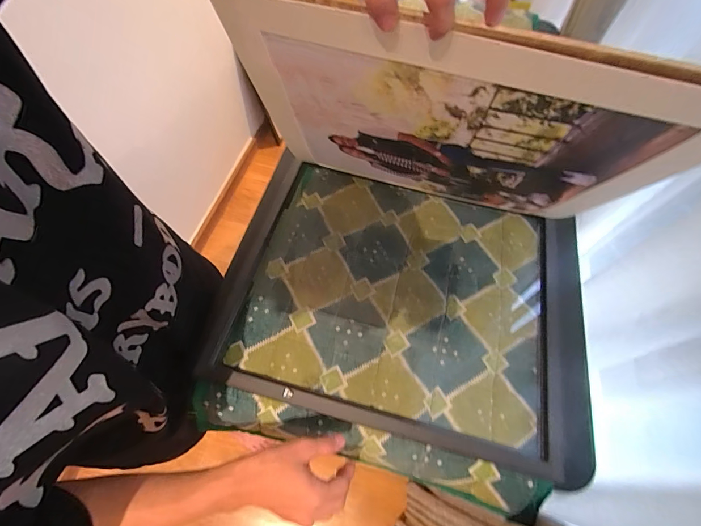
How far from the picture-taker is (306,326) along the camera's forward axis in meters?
0.543

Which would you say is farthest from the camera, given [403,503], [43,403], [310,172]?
[403,503]

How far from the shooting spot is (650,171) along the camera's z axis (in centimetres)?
36.6

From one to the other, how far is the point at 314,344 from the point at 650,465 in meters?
0.476

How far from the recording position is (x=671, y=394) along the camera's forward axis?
0.455 m

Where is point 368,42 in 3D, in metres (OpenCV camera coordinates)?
(0.016, -0.189, 0.298)

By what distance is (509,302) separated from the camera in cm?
57.7

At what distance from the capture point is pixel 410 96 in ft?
1.163

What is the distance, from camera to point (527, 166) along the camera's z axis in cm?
42.4

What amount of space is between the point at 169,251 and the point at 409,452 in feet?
1.343

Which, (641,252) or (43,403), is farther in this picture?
(641,252)

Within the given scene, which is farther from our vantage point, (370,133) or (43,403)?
(370,133)

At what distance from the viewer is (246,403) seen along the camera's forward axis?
49.4cm

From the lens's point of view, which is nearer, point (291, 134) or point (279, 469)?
point (279, 469)

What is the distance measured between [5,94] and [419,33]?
28.3 centimetres

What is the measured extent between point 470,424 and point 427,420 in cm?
6.0

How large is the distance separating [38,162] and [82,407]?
0.562ft

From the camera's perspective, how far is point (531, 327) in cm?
56.0

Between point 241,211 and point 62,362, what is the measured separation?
1.436m

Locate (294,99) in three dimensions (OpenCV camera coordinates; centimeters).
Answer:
(-6.8, -19.9, 42.5)

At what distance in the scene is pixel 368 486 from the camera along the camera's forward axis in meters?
1.111

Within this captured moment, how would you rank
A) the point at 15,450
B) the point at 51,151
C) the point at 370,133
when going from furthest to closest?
1. the point at 370,133
2. the point at 51,151
3. the point at 15,450

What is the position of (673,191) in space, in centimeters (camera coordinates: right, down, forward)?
(52.9, -11.7, 57.0)
